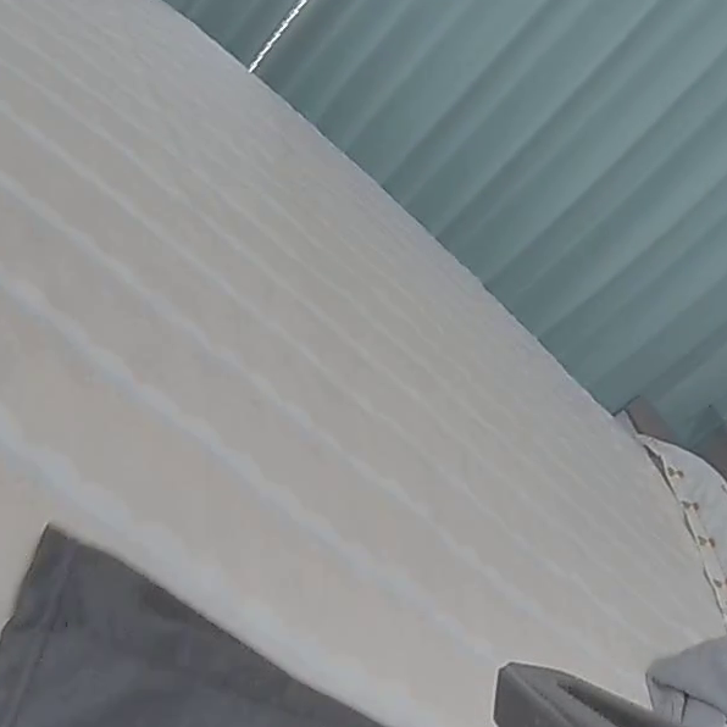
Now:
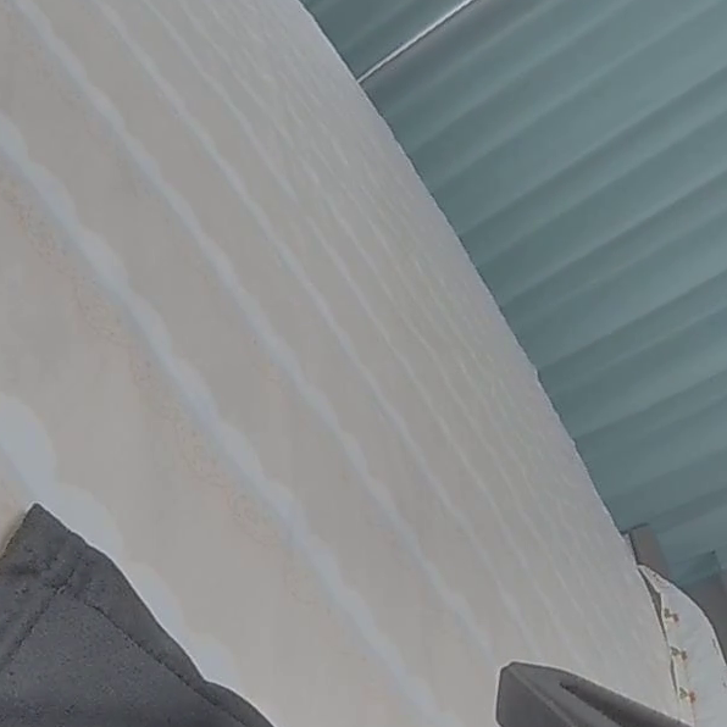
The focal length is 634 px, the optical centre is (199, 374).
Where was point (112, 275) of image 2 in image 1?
[37, 302]
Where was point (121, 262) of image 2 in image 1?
[42, 292]
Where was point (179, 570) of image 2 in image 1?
[122, 482]
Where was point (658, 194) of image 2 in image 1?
[559, 88]
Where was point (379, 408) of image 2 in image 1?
[288, 347]
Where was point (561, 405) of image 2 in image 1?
[525, 306]
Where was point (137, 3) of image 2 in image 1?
[17, 81]
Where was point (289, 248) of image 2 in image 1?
[184, 242]
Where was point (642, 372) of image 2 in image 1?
[591, 255]
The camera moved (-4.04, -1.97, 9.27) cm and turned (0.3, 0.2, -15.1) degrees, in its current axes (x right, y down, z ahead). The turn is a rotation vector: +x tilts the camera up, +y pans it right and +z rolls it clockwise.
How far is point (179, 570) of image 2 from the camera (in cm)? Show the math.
In image 1: (122, 482)
Lens distortion: small
Corrected for the turn = (122, 482) rotated by (-0.3, -0.2, 15.1) degrees = (94, 461)
Parallax in y = 461 - 570 = -109 px
Pixels from centre = 461 - 374 = 87 px
Depth = (focal length * move down - pixels from centre * move ahead) / parallax = (634 * (-1.97) - 87 * 9.27) / (-109) = (-1248.98 - 806.49) / (-109) = -2055.47 / (-109) = 18.9 cm
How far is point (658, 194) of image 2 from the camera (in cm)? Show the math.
In image 1: (559, 88)
Lens distortion: too large to triangulate
Estimated depth: about 115.0 cm
